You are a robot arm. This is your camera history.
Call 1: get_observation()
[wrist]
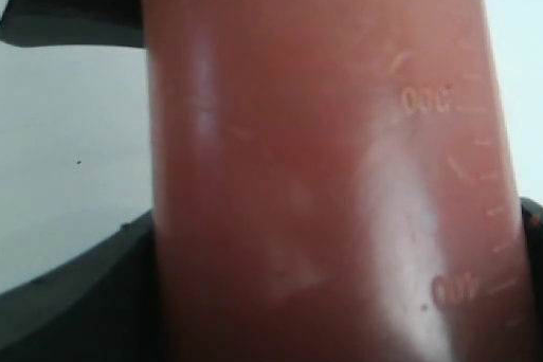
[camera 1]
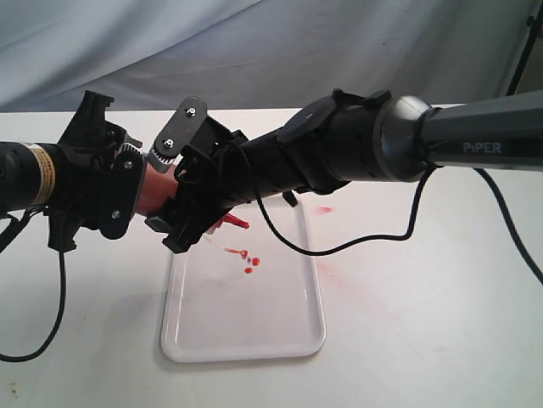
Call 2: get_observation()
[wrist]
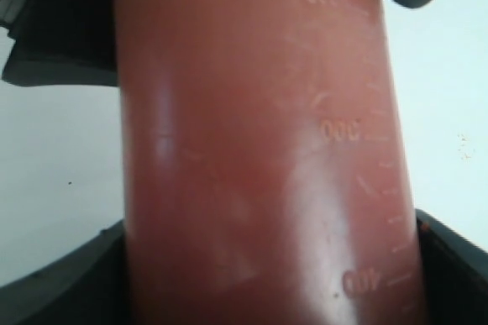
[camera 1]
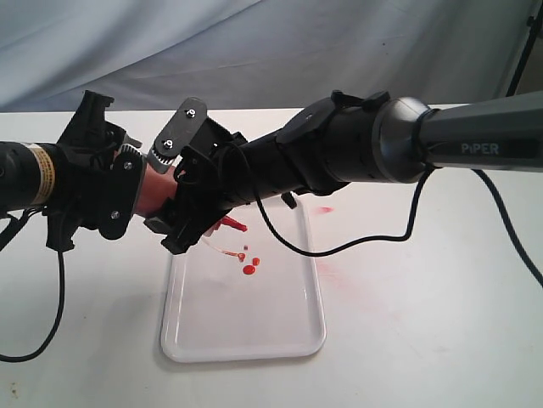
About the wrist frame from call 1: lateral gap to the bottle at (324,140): 0.3 cm to the left
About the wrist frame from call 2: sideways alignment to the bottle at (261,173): 0.3 cm to the left
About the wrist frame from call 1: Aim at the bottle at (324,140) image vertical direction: up
